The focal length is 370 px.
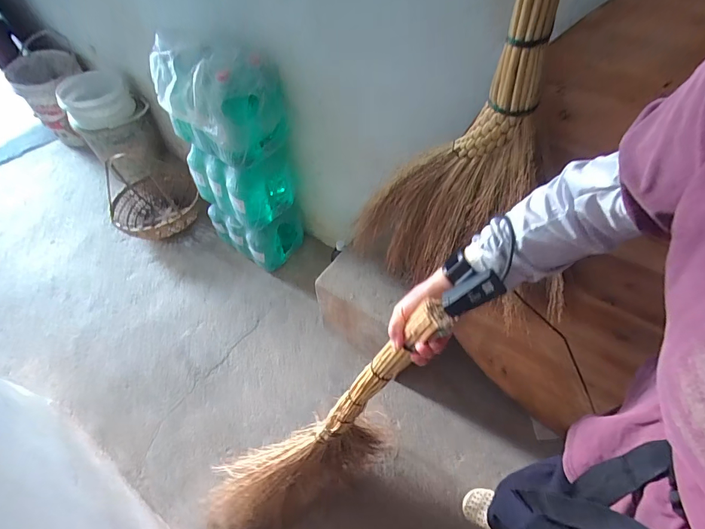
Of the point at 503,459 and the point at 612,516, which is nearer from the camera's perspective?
the point at 612,516

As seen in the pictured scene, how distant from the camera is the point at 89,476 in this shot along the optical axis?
35.05 inches

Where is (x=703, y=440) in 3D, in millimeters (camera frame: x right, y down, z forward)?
(184, 92, 192)

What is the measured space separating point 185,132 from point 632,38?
110.5 cm

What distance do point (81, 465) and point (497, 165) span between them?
1156 mm

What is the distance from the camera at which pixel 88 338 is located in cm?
129.7

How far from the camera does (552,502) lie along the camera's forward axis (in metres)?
0.36

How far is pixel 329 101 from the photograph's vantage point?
988 mm

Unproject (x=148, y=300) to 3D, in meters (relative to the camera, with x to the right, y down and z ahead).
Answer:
(-0.778, 0.138, 1.407)

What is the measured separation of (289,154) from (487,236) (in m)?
0.89

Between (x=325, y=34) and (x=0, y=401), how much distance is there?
111.3 centimetres

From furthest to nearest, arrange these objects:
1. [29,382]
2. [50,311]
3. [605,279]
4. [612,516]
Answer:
[50,311] → [29,382] → [605,279] → [612,516]

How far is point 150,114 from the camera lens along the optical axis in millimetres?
1645

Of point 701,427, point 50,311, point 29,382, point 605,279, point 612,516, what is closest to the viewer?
point 701,427

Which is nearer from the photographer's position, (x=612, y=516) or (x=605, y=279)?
(x=612, y=516)

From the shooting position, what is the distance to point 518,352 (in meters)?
0.99

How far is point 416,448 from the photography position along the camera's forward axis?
1.09 meters

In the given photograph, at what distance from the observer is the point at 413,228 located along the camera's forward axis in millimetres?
866

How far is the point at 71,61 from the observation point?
5.776ft

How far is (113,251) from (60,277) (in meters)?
0.20

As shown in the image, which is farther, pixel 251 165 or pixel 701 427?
pixel 251 165

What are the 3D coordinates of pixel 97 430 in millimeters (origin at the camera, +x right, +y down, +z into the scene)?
(-772, 502, 1114)

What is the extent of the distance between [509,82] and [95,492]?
116.0 cm
